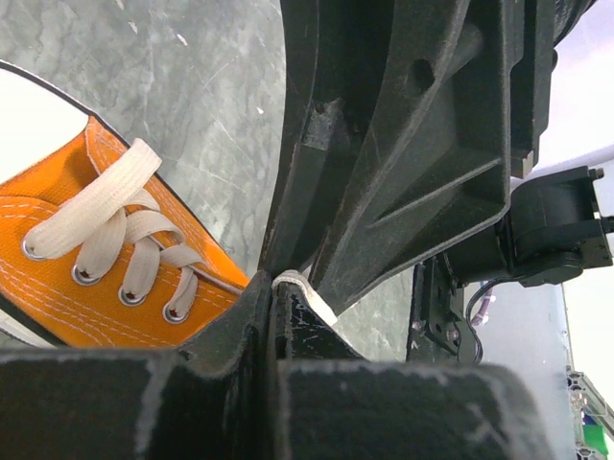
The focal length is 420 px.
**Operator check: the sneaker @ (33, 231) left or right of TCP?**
Going by the photo, left.

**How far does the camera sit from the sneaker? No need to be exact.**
Close to 5 in.

